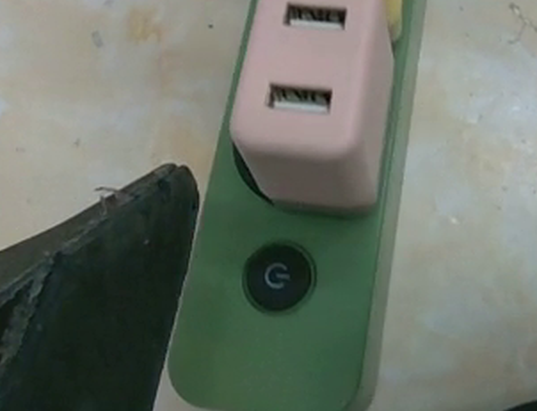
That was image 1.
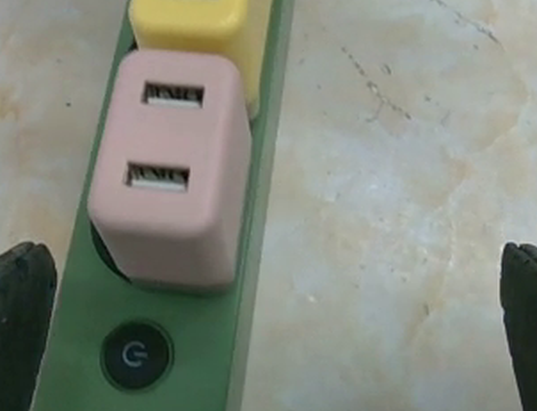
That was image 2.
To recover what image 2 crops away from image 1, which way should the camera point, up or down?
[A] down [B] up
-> A
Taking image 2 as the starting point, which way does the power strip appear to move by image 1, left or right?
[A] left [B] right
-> B
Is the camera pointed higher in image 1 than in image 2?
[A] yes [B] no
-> B
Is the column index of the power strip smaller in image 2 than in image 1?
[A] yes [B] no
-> A
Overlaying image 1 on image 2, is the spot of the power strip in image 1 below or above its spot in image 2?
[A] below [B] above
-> B
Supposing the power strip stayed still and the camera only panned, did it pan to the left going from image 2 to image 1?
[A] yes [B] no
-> A
